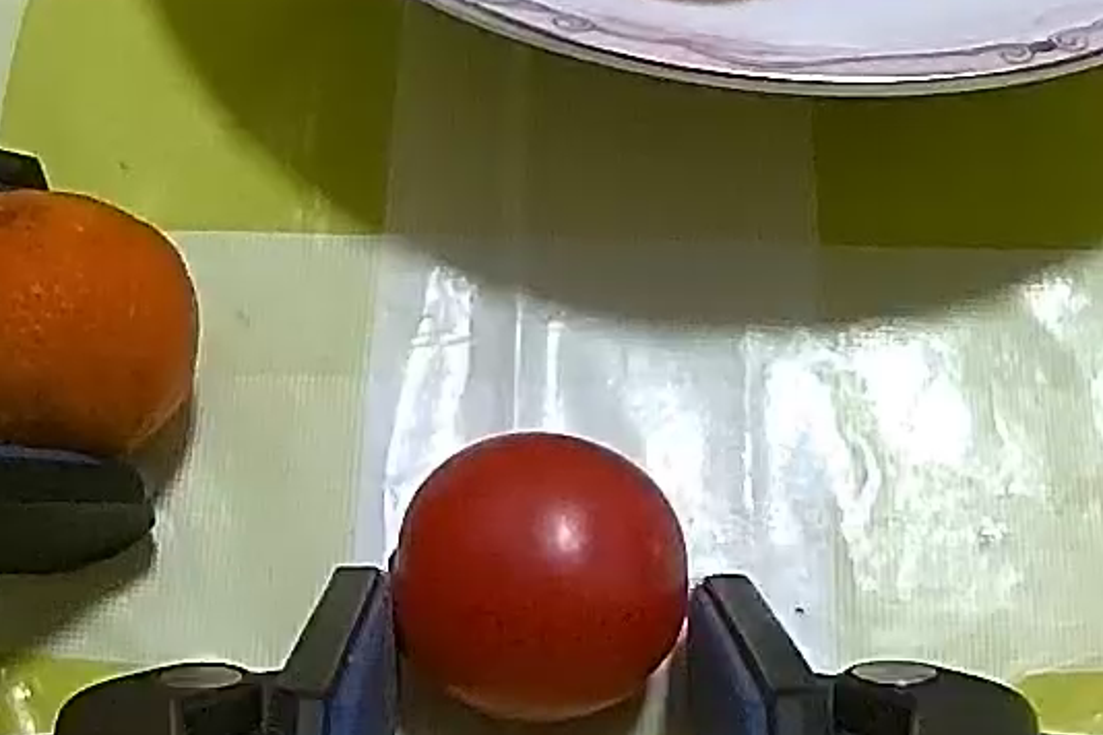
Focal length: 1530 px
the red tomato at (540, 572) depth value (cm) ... 13.6
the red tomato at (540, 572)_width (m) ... 0.029
